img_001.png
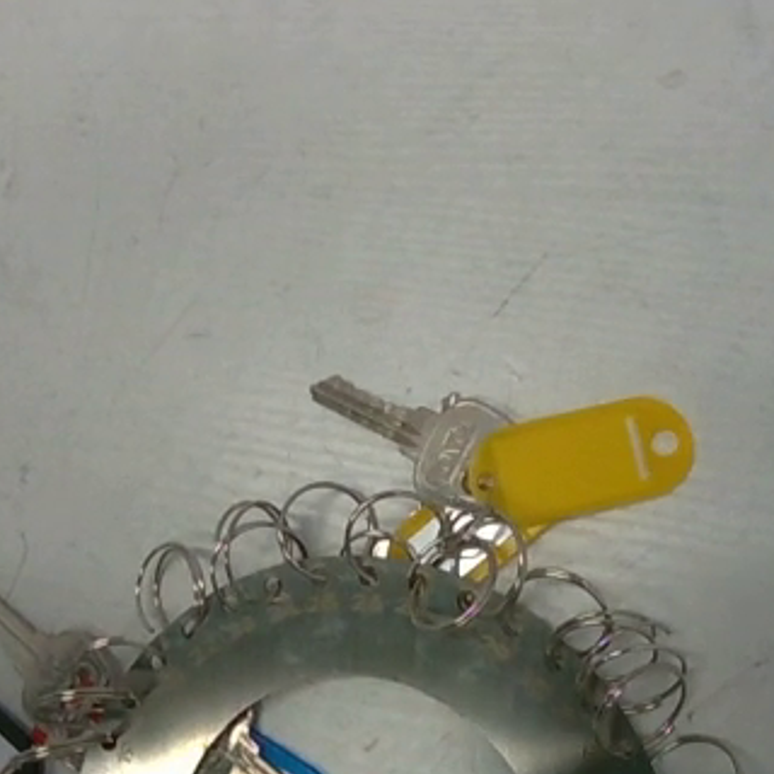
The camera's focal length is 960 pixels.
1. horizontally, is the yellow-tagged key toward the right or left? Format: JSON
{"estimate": "right"}
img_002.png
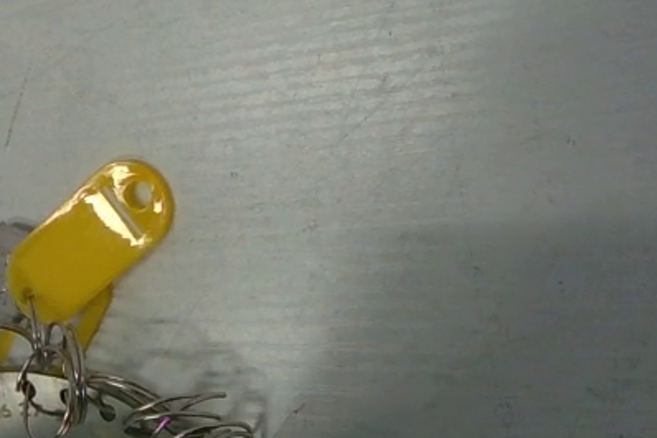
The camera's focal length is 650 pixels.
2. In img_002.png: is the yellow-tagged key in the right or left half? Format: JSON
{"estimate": "left"}
